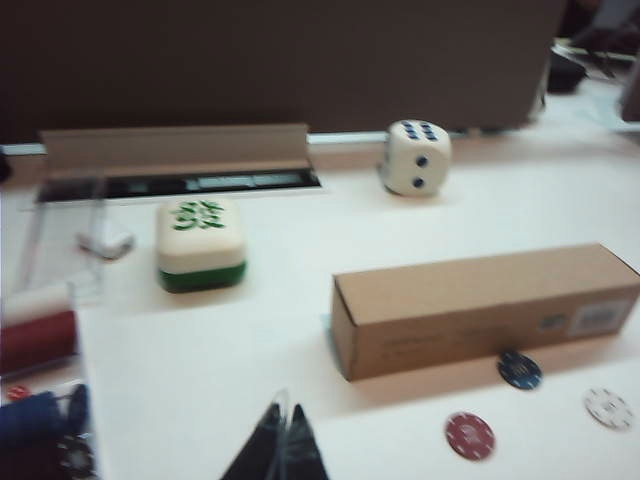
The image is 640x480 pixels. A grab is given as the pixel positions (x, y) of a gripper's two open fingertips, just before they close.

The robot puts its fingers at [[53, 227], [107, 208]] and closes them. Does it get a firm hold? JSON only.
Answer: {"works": false, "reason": "off_balance"}

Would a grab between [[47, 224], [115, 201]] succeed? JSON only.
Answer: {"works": false, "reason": "off_balance"}

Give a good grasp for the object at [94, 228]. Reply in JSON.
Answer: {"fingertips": [[66, 244], [123, 223]]}

